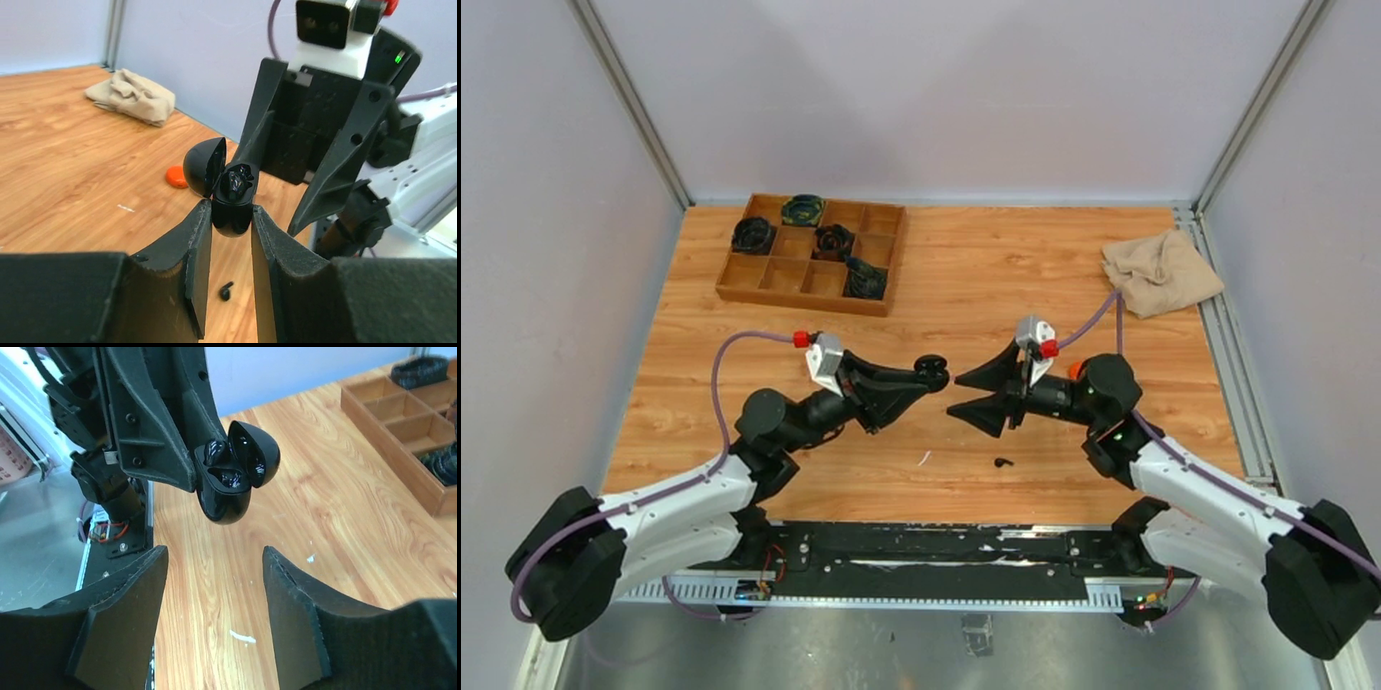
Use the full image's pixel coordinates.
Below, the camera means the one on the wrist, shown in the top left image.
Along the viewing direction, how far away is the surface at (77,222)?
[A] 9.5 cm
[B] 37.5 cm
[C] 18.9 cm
B

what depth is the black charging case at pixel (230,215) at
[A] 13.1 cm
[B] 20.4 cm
A

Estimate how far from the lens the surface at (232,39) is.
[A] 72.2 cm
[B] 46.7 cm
A

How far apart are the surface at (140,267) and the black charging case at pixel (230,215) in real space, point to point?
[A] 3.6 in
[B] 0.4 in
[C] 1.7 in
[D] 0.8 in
A

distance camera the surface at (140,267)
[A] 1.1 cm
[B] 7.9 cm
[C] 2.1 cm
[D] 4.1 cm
D

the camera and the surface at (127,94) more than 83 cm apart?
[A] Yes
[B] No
B

